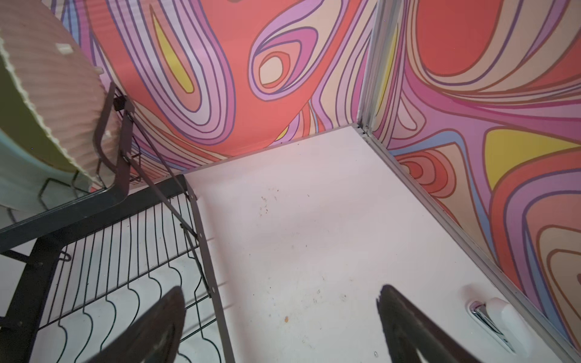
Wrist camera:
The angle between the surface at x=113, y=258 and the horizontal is 1°.
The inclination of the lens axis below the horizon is 48°.
